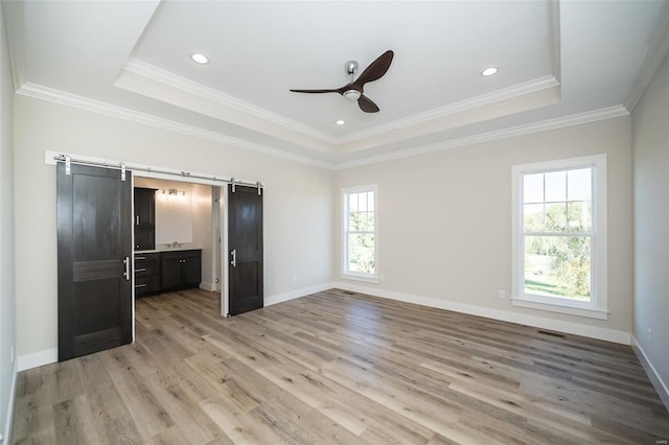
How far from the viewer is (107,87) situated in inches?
112

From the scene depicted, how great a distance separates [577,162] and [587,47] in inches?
75.2

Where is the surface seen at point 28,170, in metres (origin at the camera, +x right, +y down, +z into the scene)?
(-3.14, -0.53, 2.79)

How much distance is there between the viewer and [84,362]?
2859mm

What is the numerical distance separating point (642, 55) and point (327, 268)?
5401 millimetres

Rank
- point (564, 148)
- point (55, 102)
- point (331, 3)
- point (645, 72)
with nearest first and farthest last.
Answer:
point (331, 3), point (645, 72), point (55, 102), point (564, 148)

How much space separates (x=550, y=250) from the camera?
384 cm

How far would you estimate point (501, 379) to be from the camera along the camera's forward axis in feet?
8.29

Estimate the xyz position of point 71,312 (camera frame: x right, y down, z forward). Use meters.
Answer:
(-2.85, 0.98, 2.95)

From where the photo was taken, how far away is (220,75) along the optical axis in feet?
10.3

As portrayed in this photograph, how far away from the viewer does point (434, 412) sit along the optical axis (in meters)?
2.10

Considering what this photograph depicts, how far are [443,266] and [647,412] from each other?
2777 millimetres

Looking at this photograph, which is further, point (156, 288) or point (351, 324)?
point (156, 288)

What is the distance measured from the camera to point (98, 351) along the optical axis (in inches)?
121

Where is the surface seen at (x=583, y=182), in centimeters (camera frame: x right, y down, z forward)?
(333, -54, 363)

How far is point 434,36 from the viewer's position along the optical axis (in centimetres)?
248

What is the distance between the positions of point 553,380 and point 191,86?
4.96 metres

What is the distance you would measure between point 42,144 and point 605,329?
22.6 ft

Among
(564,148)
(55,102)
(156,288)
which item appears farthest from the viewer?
(156,288)

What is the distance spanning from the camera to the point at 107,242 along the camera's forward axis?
10.4 ft

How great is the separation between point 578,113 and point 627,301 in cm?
241
